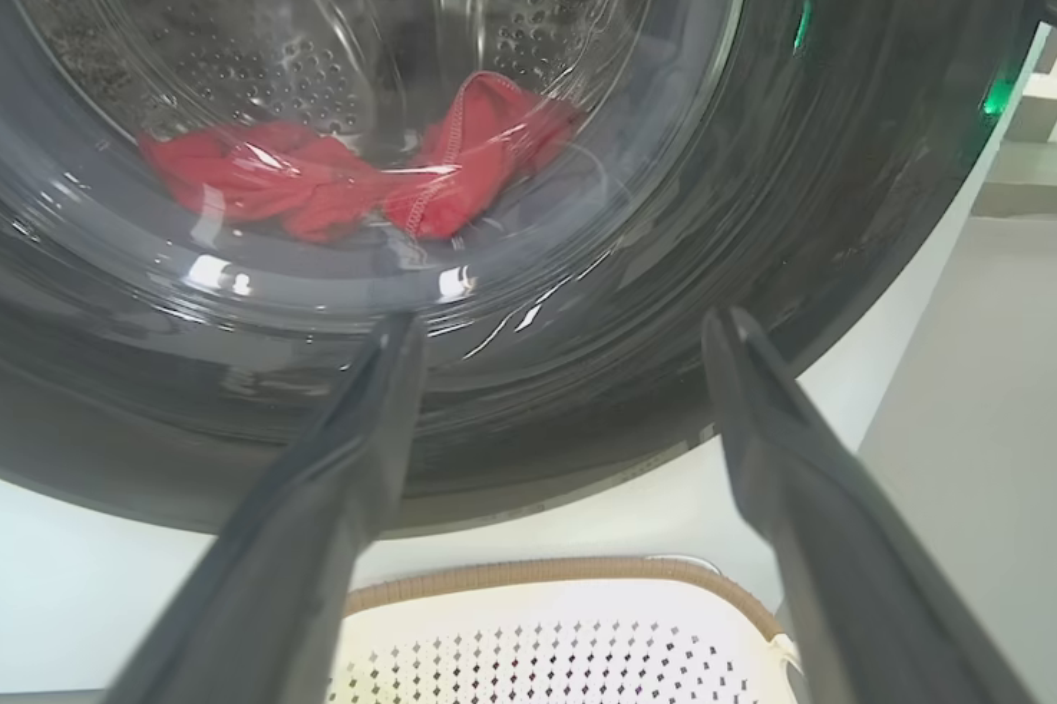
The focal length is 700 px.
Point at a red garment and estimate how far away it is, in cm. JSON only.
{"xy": [260, 171], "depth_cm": 34.8}
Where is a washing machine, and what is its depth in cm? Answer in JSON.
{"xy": [215, 35], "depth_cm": 32.4}
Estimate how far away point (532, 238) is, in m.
0.331
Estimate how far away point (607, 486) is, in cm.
33.4
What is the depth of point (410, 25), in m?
0.333
